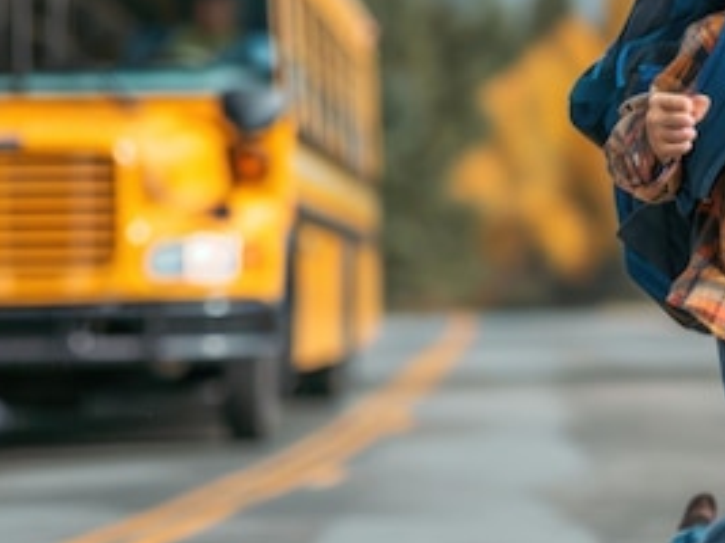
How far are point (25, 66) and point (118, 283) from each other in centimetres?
143

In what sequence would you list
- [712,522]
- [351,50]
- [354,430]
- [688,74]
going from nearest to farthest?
[688,74] → [712,522] → [354,430] → [351,50]

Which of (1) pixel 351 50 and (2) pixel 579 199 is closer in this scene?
(1) pixel 351 50

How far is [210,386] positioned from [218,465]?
7.27 feet

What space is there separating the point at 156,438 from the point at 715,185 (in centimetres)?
1063

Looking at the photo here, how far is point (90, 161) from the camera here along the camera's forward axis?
42.6 ft

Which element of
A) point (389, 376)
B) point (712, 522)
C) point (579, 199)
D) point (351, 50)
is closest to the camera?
point (712, 522)

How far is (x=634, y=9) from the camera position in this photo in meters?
4.68

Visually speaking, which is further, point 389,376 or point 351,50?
point 389,376

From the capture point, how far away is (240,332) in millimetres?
13020

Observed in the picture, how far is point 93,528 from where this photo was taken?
9886 mm

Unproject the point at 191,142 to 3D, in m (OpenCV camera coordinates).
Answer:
(-0.84, -0.64, 13.25)

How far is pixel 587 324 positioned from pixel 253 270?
28.3 metres

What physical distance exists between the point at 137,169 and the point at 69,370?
60.0 inches

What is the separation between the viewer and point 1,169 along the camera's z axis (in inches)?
512

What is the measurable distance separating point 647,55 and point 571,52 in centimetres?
6888

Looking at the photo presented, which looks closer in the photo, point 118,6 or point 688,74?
point 688,74

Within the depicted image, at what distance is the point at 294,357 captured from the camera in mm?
14376

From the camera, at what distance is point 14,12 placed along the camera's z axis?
13781mm

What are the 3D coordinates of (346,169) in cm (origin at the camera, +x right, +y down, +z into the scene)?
(-11, -69, 1798)

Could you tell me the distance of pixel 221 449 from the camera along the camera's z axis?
45.5 feet

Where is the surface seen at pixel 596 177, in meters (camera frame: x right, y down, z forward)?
(5.85, -2.35, 66.50)

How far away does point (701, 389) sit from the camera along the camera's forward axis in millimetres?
18984
